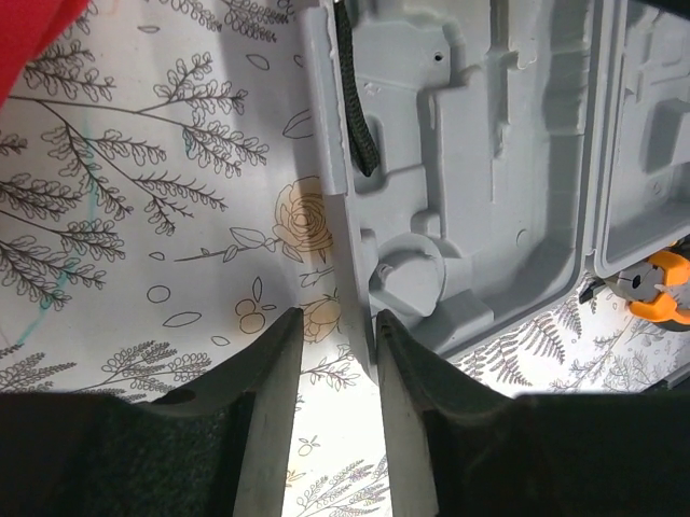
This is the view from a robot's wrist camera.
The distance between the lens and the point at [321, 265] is 5.9 inches.
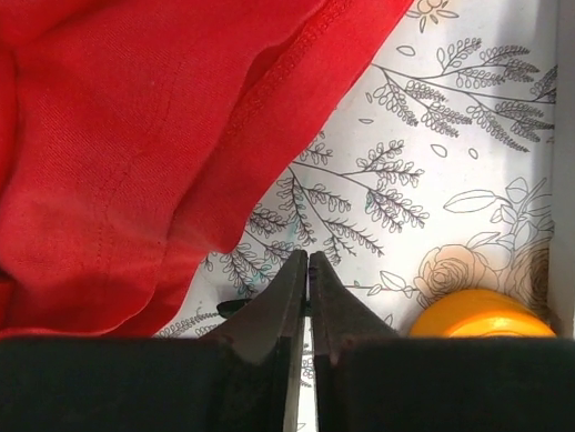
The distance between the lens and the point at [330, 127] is 5.9 inches.
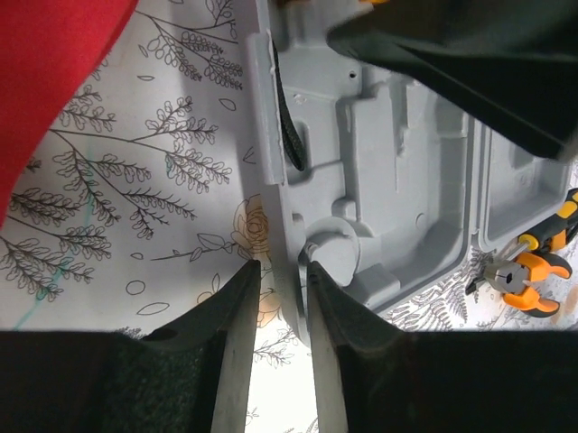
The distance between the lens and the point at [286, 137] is 5.3 inches.
